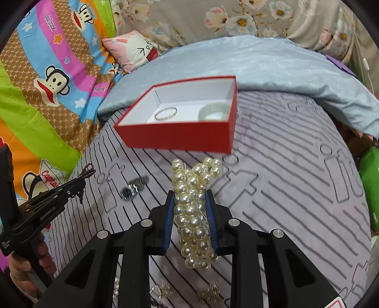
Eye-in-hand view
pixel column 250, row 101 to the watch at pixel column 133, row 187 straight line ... 0.31m
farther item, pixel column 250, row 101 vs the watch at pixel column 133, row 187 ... pixel column 250, row 101
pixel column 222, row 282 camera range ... 0.12m
